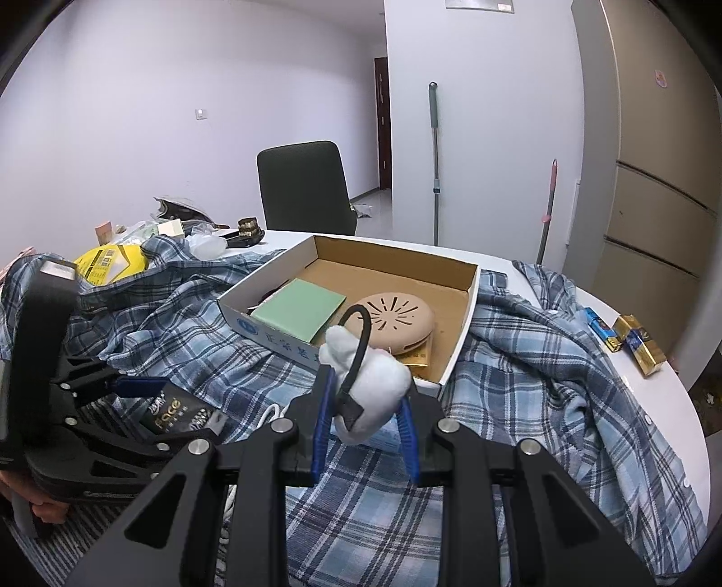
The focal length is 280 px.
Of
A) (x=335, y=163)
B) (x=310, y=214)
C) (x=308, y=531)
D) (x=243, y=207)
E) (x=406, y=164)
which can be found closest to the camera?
(x=308, y=531)

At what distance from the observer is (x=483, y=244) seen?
129.4 cm

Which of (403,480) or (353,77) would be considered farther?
(353,77)

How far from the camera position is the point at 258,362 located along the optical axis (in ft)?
0.825

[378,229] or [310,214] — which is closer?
[310,214]

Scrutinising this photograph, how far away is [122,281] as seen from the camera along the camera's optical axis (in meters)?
0.260

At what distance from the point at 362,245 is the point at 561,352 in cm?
27.2

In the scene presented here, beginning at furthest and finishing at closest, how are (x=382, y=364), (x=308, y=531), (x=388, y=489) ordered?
(x=388, y=489), (x=308, y=531), (x=382, y=364)

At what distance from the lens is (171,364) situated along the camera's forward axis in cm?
24.6

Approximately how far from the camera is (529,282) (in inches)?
13.79

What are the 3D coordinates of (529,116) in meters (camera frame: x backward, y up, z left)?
(-0.852, 0.820, -0.752)

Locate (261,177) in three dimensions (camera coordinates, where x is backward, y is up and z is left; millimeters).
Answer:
(-1043, 529, 418)

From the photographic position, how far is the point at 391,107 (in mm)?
1128

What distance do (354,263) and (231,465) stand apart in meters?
0.338

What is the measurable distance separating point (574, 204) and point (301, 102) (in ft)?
8.132

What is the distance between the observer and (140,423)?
15.4 cm

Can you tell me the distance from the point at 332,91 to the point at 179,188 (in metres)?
2.148

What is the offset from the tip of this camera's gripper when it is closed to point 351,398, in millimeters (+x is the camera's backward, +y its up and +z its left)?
(26, -1, 4)

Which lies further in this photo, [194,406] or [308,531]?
[194,406]

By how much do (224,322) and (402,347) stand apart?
0.706 feet

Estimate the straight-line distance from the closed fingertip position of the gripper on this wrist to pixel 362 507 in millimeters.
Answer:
94

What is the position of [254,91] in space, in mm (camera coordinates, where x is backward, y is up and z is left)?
(-1650, 1705, 854)

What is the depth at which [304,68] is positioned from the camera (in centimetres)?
199.4

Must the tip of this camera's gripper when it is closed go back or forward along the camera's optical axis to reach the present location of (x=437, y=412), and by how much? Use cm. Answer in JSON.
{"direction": "back", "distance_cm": 3.9}

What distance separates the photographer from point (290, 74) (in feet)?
6.206

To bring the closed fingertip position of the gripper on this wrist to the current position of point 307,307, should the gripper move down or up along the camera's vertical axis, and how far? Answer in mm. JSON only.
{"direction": "up", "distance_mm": 30}

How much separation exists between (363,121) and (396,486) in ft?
13.182
